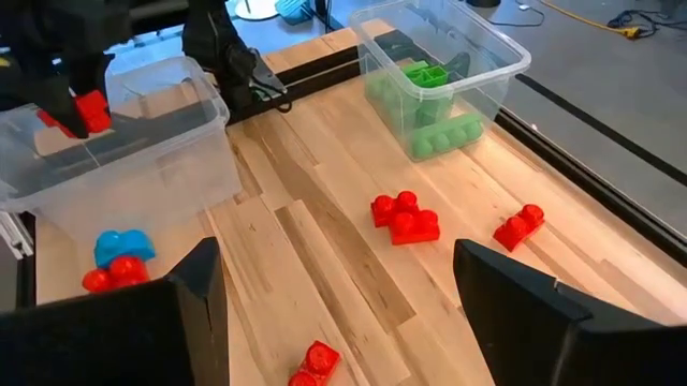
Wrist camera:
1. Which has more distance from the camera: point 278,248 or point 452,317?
Point 278,248.
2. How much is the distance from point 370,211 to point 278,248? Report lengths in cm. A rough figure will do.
14 cm.
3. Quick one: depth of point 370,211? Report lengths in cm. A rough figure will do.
50 cm.
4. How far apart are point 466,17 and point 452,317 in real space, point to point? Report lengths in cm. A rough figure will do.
46 cm.
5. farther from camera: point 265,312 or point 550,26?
Point 550,26.
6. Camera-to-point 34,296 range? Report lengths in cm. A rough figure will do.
44 cm.
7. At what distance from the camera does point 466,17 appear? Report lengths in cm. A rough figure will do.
55 cm.
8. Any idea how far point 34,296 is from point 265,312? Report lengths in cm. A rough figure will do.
31 cm.
